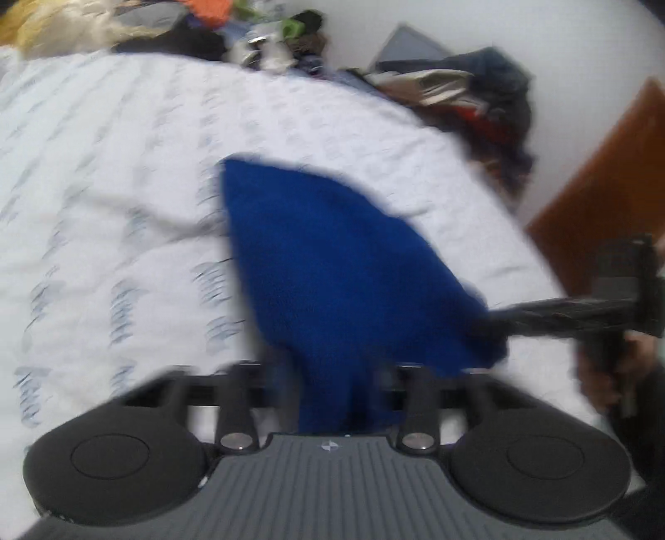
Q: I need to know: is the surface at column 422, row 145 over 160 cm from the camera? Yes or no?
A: no
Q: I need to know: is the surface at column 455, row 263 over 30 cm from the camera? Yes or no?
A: yes
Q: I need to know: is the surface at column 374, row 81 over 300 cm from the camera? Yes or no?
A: no
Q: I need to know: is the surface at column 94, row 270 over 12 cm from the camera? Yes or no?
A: yes
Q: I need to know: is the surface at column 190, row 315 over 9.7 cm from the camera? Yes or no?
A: yes
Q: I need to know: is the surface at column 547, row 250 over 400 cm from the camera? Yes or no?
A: no
